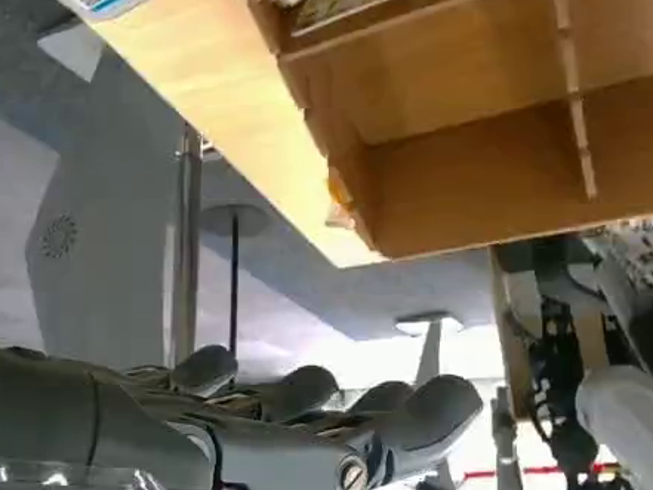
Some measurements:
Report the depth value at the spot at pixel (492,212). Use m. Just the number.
0.292
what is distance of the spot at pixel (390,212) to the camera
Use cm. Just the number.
31.3
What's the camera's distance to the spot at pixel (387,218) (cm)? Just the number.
31.3
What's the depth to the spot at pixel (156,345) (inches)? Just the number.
47.8
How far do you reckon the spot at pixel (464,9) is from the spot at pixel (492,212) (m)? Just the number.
0.088
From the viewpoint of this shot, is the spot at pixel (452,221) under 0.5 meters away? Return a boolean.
true
